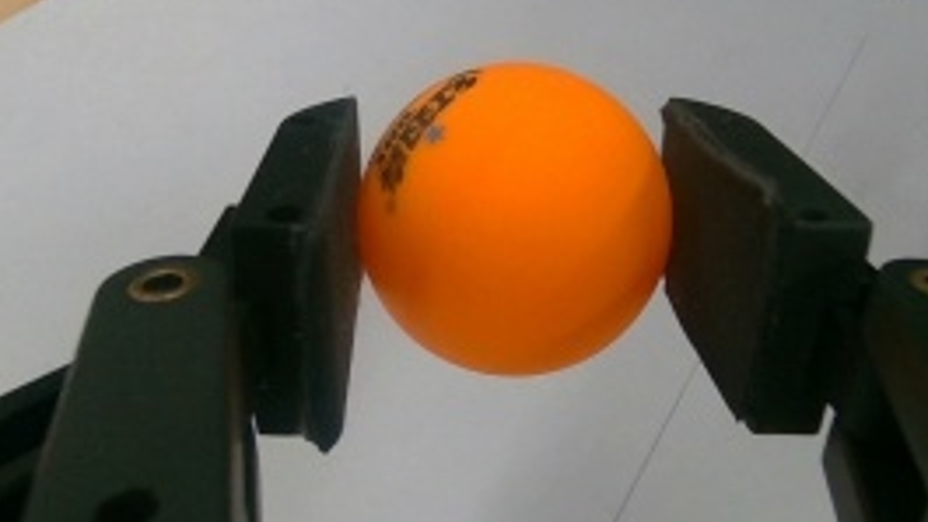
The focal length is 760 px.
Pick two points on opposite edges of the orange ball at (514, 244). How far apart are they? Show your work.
Actual span ≈ 4.4 cm
Edges: (514, 64), (514, 373)
Apparent span = 373 - 64 = 309 px
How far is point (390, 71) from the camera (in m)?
0.32
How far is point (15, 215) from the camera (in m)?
0.26
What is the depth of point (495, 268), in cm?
9.9
